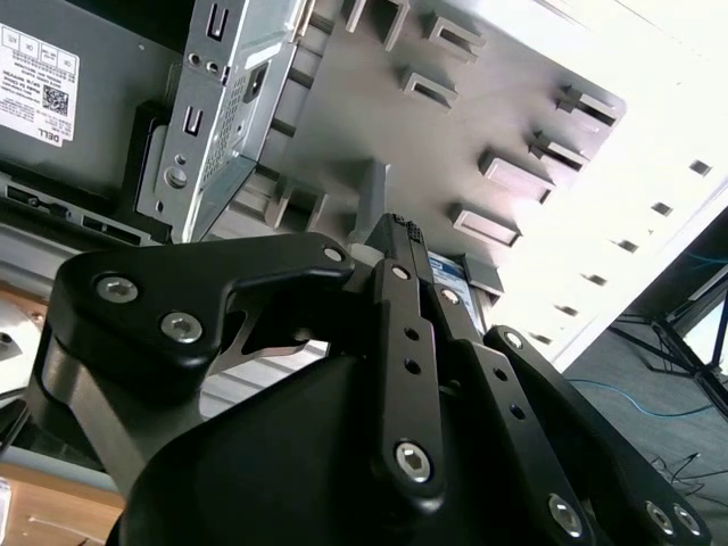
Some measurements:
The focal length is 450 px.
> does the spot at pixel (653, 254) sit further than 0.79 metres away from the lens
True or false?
False
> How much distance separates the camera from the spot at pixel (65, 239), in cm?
The depth is 21.1 centimetres.
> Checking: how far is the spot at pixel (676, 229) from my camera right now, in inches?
I'd estimate 15.0 inches.
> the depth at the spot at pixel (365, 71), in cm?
Close to 31.8 centimetres.
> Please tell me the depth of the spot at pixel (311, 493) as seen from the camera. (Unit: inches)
Its depth is about 2.4 inches.
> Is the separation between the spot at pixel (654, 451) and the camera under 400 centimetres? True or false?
True
